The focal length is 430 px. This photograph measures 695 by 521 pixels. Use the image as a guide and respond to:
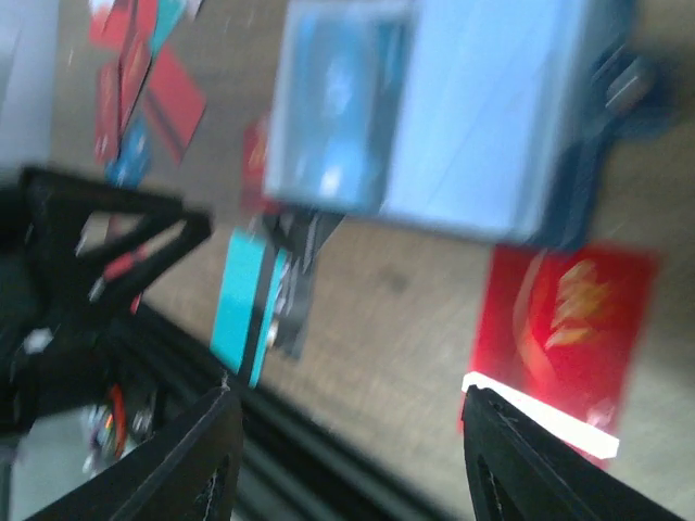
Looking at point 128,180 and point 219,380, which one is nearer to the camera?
point 219,380

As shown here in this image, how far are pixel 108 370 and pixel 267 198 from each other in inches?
9.57

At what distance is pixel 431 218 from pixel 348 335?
81 mm

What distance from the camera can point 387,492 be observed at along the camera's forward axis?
0.665 feet

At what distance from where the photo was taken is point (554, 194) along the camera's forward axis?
147 millimetres

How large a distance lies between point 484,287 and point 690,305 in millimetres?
65

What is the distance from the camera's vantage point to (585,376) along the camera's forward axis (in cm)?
14.8

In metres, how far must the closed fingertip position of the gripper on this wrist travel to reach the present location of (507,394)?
0.10

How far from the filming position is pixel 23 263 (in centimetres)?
16.2

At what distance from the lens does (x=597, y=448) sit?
0.480 feet

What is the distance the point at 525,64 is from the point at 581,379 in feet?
0.37

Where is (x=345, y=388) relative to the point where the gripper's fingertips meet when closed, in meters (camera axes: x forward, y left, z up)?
(0.124, 0.001, -0.032)

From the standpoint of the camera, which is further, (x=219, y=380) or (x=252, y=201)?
(x=219, y=380)

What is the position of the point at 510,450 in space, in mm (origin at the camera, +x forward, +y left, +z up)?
(72, -29, -33)

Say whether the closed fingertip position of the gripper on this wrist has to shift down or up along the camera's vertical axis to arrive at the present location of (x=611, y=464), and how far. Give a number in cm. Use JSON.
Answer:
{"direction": "down", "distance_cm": 3.5}

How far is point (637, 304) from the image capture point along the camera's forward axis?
0.14 meters

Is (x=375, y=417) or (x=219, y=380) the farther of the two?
(x=219, y=380)

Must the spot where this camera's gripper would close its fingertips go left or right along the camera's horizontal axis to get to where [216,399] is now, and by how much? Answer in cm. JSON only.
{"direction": "left", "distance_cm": 2.8}

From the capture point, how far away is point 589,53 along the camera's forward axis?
138mm

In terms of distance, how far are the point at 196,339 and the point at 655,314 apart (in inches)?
10.84

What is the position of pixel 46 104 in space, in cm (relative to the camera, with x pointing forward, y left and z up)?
(52.4, 37.4, 19.5)

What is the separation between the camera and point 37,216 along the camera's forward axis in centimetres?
15.9

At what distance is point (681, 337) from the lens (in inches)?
5.17

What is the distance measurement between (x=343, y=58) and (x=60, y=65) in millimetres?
462

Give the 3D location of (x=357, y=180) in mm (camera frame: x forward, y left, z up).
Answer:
(196, -6, 37)

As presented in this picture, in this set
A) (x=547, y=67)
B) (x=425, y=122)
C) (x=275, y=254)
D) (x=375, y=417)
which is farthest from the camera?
(x=275, y=254)

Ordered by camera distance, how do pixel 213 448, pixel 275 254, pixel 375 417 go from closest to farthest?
pixel 213 448 → pixel 375 417 → pixel 275 254
